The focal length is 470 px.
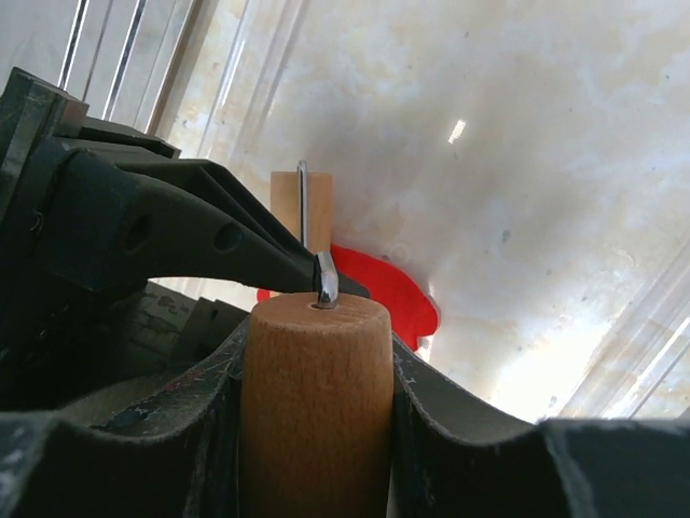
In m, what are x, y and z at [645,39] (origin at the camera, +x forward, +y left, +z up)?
(0.191, -0.122, 0.089)

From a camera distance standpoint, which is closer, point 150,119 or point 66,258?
point 66,258

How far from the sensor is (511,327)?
23.0 centimetres

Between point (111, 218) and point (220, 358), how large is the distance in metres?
0.04

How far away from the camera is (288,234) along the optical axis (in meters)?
0.17

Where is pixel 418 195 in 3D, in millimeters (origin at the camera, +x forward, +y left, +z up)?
(235, -37, 31)

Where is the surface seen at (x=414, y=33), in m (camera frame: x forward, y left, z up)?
(0.222, -0.033, 0.107)

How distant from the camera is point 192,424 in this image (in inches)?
2.61

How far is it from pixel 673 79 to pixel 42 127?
22.1 centimetres

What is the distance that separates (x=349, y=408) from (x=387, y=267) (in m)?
0.16

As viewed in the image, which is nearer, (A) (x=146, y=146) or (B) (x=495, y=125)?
(A) (x=146, y=146)

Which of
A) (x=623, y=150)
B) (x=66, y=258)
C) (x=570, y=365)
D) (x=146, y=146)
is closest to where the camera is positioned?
(x=66, y=258)

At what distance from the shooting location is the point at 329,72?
240 mm

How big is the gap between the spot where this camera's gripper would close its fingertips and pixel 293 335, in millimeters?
63

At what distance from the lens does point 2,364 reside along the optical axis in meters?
0.09

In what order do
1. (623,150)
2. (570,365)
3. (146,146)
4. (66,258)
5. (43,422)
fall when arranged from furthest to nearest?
(570,365) → (623,150) → (146,146) → (66,258) → (43,422)

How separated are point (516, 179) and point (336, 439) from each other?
16.9 cm

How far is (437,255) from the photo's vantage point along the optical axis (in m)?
0.24

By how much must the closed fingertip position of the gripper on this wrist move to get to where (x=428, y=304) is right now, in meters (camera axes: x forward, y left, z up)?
(0.094, -0.051, -0.002)

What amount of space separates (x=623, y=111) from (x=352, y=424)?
7.29 inches

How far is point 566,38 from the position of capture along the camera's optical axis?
20.0cm

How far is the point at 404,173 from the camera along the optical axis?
23.5cm

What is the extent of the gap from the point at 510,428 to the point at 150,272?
7.6 centimetres

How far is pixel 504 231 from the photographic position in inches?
8.80

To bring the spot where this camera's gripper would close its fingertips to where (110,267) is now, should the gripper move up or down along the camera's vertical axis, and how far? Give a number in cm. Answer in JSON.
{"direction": "up", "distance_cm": 2.0}

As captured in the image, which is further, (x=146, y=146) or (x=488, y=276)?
(x=488, y=276)

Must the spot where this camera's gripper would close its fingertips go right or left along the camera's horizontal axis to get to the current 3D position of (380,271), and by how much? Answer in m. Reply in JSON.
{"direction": "right", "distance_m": 0.027}
